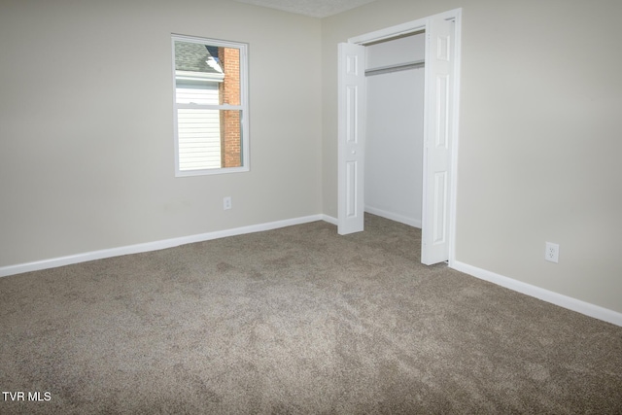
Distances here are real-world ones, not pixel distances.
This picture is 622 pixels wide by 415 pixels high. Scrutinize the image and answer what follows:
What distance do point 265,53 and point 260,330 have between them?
10.6 ft

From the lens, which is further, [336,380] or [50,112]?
[50,112]

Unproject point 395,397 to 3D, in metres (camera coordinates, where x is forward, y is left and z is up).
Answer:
(2.05, -0.38, -0.87)

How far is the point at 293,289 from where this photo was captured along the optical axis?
3387 millimetres

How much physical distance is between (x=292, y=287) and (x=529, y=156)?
1959 millimetres

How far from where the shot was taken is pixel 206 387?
84.1 inches

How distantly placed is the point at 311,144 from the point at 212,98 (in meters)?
1.32

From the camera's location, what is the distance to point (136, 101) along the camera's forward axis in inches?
163

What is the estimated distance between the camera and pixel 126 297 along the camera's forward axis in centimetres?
323

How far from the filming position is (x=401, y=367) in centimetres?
229

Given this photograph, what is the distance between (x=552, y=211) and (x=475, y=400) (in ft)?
5.33

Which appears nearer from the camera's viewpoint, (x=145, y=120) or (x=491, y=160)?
(x=491, y=160)

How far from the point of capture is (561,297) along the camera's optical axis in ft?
10.0

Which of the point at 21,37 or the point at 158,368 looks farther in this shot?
the point at 21,37

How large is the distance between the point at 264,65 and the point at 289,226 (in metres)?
1.83

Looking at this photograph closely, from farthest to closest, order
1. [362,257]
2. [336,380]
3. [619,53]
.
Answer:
[362,257] > [619,53] > [336,380]

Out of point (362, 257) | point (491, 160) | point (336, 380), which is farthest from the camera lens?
point (362, 257)

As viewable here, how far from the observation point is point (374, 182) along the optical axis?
594cm

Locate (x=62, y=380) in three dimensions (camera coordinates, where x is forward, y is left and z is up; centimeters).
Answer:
(219, 121, -84)

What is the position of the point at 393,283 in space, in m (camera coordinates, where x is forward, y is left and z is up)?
(3.50, -0.64, -0.59)

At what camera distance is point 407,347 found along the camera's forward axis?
250 cm

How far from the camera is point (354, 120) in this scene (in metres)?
4.79

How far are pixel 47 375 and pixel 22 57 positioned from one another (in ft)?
8.56
